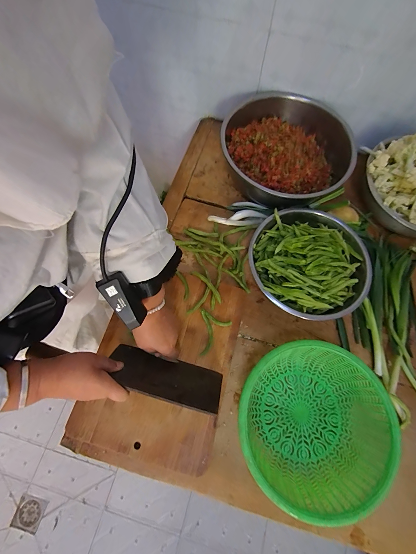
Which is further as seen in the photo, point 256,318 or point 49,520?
point 49,520

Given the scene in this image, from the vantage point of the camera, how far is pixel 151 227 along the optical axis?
297 millimetres

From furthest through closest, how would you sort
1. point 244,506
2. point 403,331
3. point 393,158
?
point 393,158, point 403,331, point 244,506

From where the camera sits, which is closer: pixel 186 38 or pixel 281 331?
pixel 281 331

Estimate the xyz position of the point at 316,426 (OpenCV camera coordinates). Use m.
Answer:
(0.187, 0.257, 0.420)

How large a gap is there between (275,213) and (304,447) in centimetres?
41.5

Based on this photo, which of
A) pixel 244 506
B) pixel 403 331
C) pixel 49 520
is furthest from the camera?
pixel 49 520

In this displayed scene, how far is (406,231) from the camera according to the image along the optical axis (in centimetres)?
51.0

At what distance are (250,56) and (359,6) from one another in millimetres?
262

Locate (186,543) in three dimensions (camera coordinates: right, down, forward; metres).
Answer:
(-0.079, 0.977, 0.896)

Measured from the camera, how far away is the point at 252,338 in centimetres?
46.9

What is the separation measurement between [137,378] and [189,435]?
0.418 ft

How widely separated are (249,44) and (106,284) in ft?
1.899

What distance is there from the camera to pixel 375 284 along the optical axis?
0.500m

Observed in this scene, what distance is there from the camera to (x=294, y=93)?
568mm

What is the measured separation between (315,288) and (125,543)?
1164 millimetres

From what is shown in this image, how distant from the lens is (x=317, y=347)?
1.299 feet

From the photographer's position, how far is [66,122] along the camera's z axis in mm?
151

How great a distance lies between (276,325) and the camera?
1.562ft

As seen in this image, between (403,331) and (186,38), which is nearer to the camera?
(403,331)

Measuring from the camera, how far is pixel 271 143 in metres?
0.557

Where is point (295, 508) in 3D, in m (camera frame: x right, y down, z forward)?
(0.116, 0.308, 0.325)

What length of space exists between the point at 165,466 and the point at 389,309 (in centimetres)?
49.5
